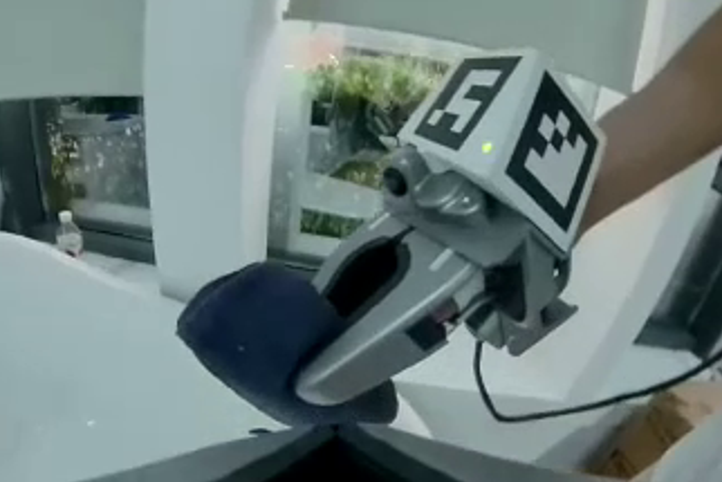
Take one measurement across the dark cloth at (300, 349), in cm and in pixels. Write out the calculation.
Actual span ≈ 6.0 cm
Opposite edges: (249, 401), (338, 312)
Span in pixels = √((338 − 249)² + (401 − 312)²) = 126 px
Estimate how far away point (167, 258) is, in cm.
72.7
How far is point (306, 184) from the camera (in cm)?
104.4
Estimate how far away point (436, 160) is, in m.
0.153
